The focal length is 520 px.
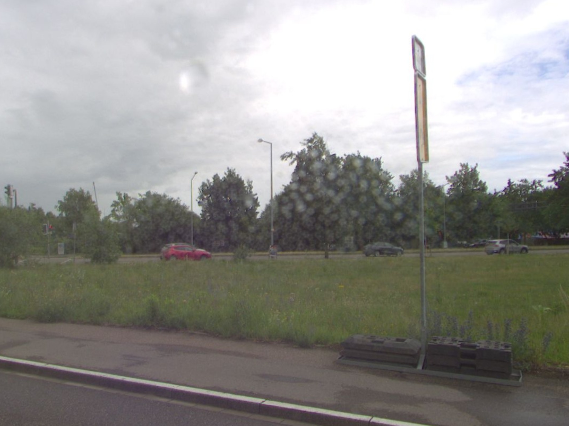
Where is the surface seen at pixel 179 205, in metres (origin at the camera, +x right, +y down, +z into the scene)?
(-13.50, -0.93, 66.05)

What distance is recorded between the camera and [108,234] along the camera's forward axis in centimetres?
3015

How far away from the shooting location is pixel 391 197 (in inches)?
2953

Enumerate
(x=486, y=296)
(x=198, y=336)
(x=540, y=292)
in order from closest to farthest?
(x=198, y=336)
(x=486, y=296)
(x=540, y=292)

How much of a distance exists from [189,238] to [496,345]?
6848cm

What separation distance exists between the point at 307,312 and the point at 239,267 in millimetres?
19015

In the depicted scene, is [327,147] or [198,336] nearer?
[198,336]

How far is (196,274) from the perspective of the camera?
22060 mm

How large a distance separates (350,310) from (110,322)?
424 cm

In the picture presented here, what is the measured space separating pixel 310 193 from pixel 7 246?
2453cm

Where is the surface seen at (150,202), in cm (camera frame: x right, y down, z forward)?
(-1678, -138, 6379)

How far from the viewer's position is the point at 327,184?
1755 inches

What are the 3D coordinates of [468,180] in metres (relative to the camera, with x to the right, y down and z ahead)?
(27.59, -4.55, 85.39)

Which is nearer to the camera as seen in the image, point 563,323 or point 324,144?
point 563,323

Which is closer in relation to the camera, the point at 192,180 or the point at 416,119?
the point at 416,119

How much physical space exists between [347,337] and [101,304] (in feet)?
14.9

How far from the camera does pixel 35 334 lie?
7.85m

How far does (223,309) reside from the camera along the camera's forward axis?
30.3 ft

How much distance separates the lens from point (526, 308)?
470 inches

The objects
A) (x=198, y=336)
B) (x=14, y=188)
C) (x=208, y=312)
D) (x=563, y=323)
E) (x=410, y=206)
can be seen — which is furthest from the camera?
(x=410, y=206)

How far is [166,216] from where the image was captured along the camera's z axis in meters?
65.2

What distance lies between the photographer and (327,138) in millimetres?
47629

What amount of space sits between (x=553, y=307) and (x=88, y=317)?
30.0 ft
